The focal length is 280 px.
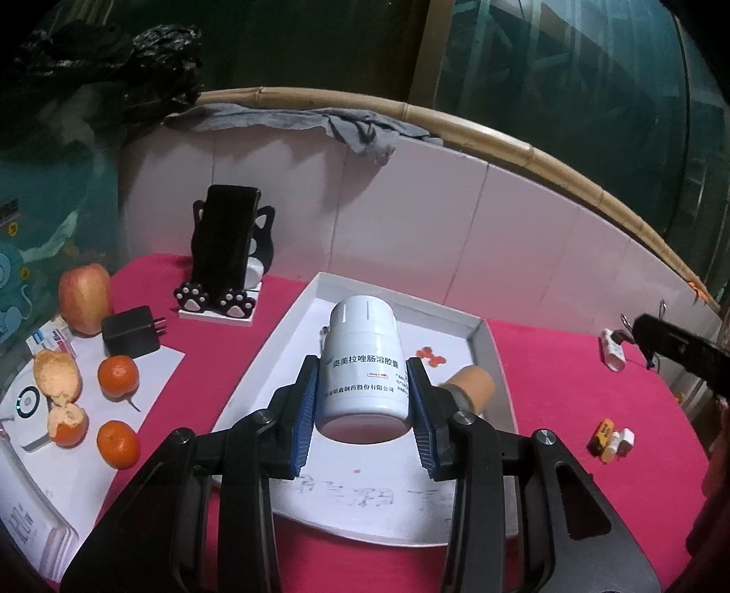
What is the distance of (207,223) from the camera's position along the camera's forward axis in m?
0.31

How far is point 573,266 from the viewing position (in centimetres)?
41.1

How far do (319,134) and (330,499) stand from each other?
401mm

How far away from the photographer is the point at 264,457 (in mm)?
65

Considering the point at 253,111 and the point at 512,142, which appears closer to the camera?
the point at 253,111

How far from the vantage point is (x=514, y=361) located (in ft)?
1.23

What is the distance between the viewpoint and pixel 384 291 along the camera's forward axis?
401mm

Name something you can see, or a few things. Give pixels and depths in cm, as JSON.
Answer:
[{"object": "tan cylinder", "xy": [472, 386], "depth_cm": 24.9}, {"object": "shallow white cardboard tray", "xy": [292, 319], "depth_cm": 32.1}, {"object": "white cylindrical plastic medicine bottle", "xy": [363, 365], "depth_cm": 9.6}]

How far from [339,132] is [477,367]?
32.5 centimetres

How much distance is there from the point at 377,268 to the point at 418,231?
0.08 m

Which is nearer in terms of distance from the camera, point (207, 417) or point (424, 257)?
point (207, 417)

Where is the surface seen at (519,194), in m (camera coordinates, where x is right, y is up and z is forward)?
(0.239, 0.158, 0.356)

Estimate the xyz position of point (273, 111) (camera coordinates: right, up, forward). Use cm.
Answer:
(-11.9, 25.4, 30.8)

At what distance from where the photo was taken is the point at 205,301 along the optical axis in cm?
29.7

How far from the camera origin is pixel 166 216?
14.61 inches

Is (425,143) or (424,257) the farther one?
(424,257)

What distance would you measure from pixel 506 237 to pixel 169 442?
456mm

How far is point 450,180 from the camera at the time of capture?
1.159 feet
